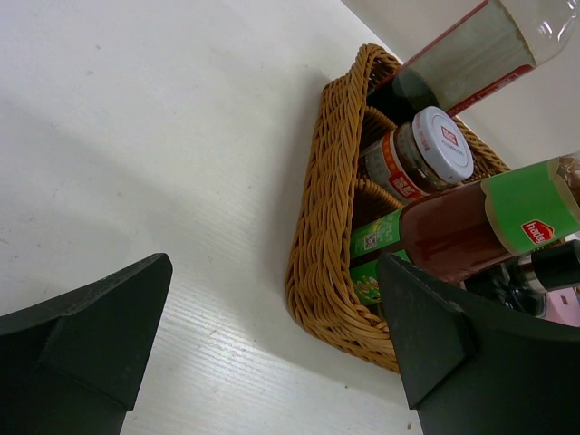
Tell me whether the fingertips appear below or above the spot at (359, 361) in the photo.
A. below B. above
B
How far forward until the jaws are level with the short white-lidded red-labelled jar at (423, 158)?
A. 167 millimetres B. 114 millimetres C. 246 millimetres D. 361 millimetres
B
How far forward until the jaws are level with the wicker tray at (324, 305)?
17 millimetres
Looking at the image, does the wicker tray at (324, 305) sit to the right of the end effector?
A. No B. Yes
B
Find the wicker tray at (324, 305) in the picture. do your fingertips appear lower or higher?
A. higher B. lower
A
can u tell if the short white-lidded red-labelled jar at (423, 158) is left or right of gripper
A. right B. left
A
